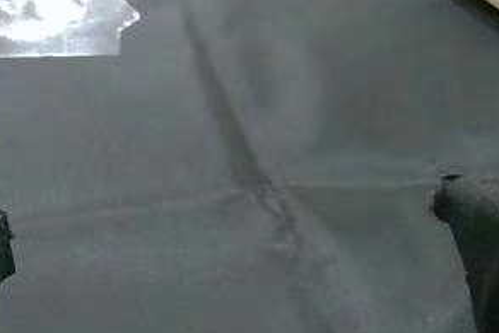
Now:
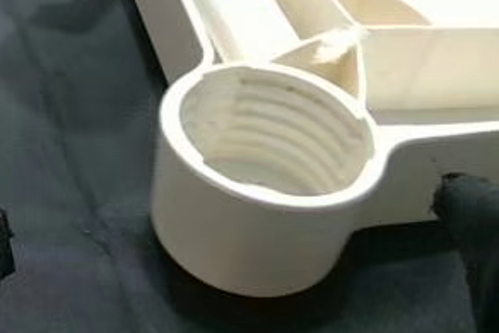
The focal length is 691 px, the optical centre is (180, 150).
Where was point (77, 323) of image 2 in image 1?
[261, 283]
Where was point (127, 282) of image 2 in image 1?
[302, 249]
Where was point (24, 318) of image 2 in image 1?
[214, 275]
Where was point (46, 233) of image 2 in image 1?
[226, 199]
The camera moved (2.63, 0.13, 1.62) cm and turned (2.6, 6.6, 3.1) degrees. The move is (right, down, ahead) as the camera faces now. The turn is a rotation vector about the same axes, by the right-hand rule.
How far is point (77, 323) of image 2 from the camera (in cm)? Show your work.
Match in image 1: (261, 283)
Lens distortion: small
Without the rotation = (261, 283) rotated by (-2.6, -6.6, -3.1) degrees = (189, 312)
Disparity in x = 189 − 77 = 112 px
Pixels from centre = 189 − 180 = 9 px
Depth = (focal length × move right − pixels from centre × move ahead) ÷ disparity = (691 × 2.63 − 9 × 1.62) ÷ 112 = (1817.33 − 14.58) ÷ 112 = 1802.75 ÷ 112 = 16.1 cm
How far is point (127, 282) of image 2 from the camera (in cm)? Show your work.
Match in image 1: (302, 249)
Lens distortion: small
Without the rotation = (302, 249) rotated by (-2.6, -6.6, -3.1) degrees = (228, 275)
Disparity in x = 228 − 127 = 101 px
Pixels from centre = 228 − 180 = 48 px
Depth = (focal length × move right − pixels from centre × move ahead) ÷ disparity = (691 × 2.63 − 48 × 1.62) ÷ 101 = (1817.33 − 77.76) ÷ 101 = 1739.57 ÷ 101 = 17.2 cm
